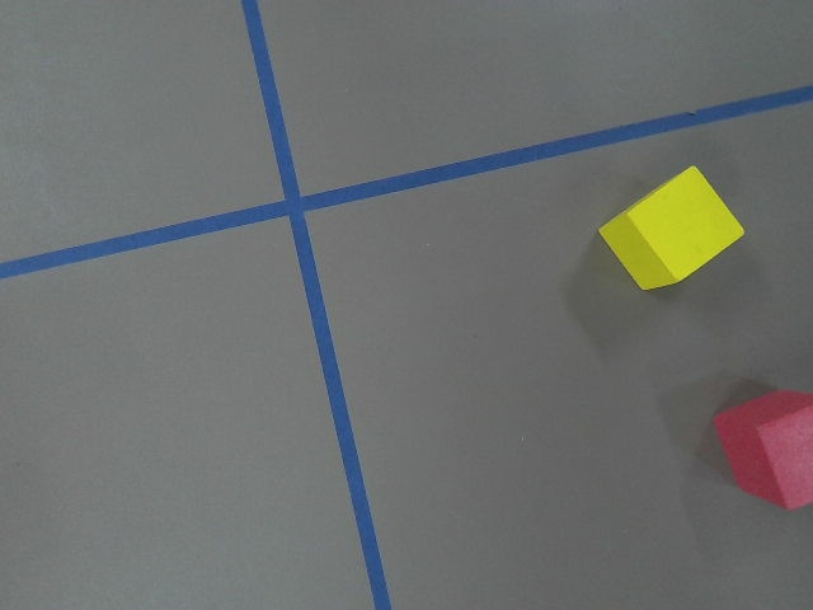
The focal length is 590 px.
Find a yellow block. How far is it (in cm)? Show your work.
Position in the image: (681, 225)
Opposite edges: (645, 196), (698, 267)
Size in pixels = √((698 - 645)² + (267 - 196)²) = 89 px
True size ≈ 5.0 cm
Depth = focal length × true size / size in pixels = 590 × 5.0 / 89 = 33.1 cm
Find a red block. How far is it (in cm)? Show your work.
Position in the image: (766, 432)
Opposite edges: (763, 397), (763, 497)
Size in pixels = 497 - 397 = 100 px
True size ≈ 6.1 cm
Depth = focal length × true size / size in pixels = 590 × 6.1 / 100 = 36.0 cm
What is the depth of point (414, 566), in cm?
37.6
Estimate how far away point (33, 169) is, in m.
0.382
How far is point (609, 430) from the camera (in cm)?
38.1
